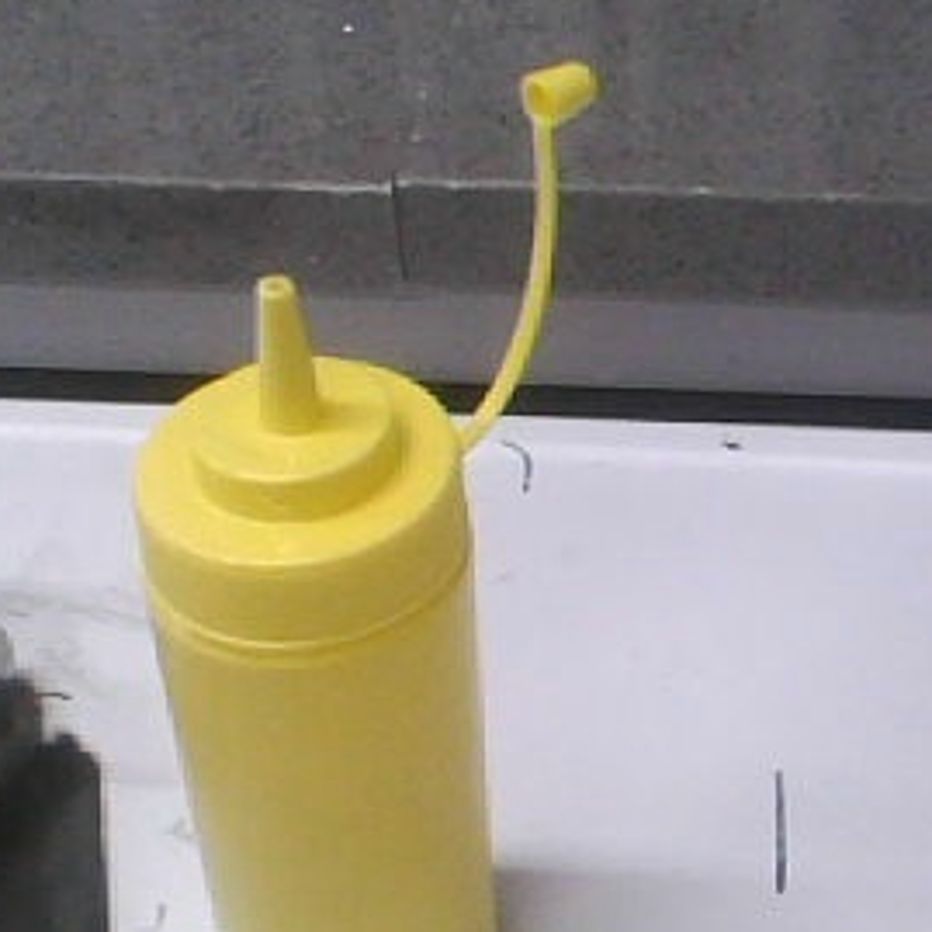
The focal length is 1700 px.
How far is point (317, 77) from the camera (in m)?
0.587
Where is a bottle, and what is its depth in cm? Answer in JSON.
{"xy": [303, 504], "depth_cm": 29.4}
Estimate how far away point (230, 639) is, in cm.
29.9
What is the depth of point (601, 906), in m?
0.423
